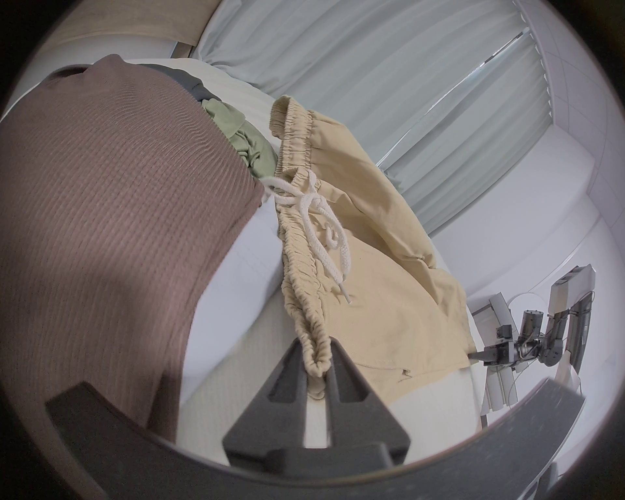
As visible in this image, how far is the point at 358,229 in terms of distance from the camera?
185 millimetres

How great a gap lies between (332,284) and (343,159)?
118 millimetres

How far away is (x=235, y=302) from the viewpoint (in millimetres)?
74

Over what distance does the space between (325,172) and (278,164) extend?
48 mm

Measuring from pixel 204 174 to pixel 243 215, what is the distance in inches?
1.17

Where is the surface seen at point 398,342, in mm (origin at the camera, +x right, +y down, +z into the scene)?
(84, 90, 141)

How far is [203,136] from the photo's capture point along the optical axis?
0.281ft

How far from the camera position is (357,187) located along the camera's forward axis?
0.163 metres

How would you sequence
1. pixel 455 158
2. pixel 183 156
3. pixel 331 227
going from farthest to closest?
pixel 455 158
pixel 331 227
pixel 183 156

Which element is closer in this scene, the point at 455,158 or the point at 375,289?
the point at 375,289

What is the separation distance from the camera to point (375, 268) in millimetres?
181

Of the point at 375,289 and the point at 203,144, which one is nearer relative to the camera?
the point at 203,144

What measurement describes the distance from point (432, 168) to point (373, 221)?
159.7 cm

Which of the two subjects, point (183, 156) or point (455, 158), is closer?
point (183, 156)

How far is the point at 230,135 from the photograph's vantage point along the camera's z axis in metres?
0.124

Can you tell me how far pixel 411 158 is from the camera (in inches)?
44.68

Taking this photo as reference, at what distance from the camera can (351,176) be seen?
0.160m

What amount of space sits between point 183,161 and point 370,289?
0.579ft

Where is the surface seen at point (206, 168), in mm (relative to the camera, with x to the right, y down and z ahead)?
(-56, -43, 74)

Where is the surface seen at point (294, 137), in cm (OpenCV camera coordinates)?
(-1.8, -11.5, 15.3)

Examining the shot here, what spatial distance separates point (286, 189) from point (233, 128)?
0.084 meters

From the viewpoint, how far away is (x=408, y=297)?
19.4 centimetres

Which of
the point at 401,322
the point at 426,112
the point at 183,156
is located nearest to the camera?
the point at 183,156
